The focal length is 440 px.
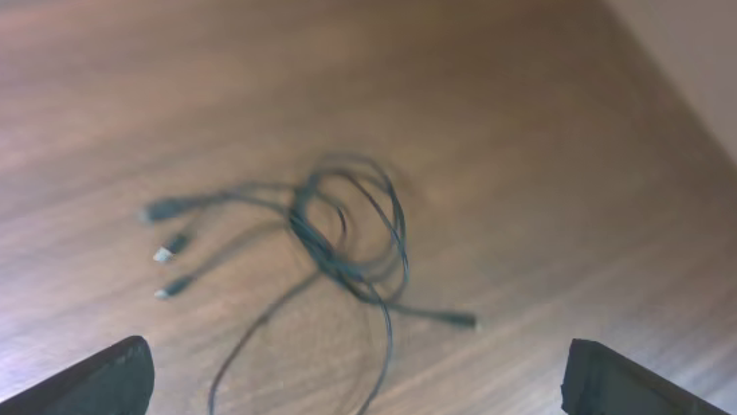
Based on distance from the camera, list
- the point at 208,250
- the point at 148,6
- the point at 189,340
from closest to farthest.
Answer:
the point at 189,340
the point at 208,250
the point at 148,6

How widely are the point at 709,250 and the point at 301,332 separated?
42.2 cm

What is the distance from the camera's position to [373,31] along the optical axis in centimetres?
49.0

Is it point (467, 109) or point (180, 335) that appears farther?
point (467, 109)

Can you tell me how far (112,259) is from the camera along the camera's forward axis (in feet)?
1.232

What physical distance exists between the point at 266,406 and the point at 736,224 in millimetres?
510

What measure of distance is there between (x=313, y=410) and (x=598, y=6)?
0.571 m

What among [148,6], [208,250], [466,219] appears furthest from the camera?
[148,6]

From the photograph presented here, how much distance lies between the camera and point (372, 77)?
470 mm

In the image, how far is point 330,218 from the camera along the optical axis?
41.2 cm

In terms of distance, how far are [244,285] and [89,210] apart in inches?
6.19

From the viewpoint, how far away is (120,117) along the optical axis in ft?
1.375

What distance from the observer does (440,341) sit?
38.7 centimetres

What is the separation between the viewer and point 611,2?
21.61 inches

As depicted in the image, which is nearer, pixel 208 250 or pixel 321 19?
pixel 208 250

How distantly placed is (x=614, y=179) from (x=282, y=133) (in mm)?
353

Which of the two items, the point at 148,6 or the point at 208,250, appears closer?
the point at 208,250

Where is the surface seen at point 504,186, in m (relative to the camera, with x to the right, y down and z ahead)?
(0.139, -0.022, 0.446)

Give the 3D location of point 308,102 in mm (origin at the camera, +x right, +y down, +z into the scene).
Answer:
(-63, -109, 450)

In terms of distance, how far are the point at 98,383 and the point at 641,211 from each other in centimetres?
50.5

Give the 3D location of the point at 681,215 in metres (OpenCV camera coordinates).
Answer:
(0.331, 0.008, 0.460)

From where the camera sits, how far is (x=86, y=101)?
16.55 inches

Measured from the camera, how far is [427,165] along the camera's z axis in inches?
17.44
